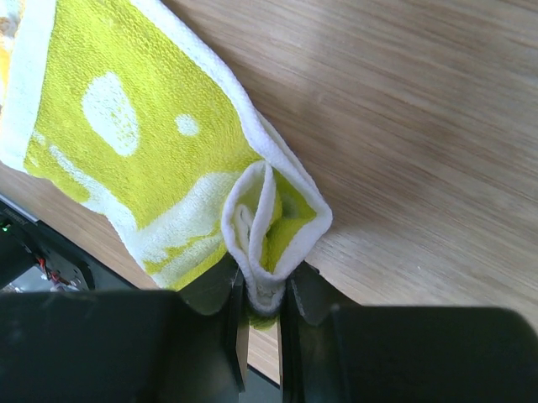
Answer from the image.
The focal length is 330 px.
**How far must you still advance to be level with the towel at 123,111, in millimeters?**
Approx. 35 millimeters

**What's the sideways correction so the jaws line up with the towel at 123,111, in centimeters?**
Left by 5.9 centimeters

